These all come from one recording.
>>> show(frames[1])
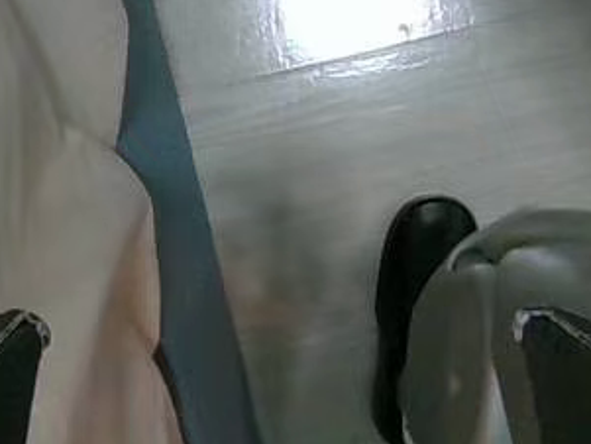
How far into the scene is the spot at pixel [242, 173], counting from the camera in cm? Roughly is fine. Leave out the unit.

65

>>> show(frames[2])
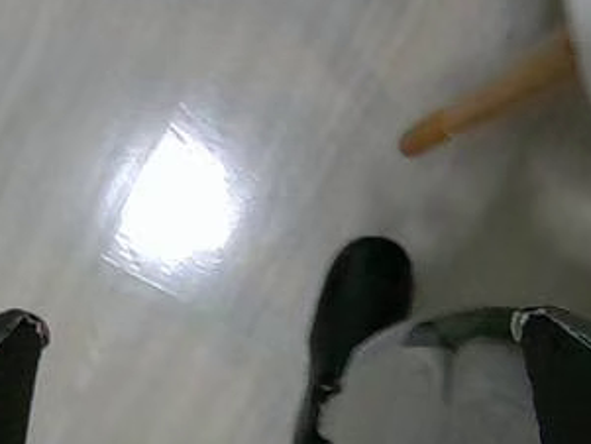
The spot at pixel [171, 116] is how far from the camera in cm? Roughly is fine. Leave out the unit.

62

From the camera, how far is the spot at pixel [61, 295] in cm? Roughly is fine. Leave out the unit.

63

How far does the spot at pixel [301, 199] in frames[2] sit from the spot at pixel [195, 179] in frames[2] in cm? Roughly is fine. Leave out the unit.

8

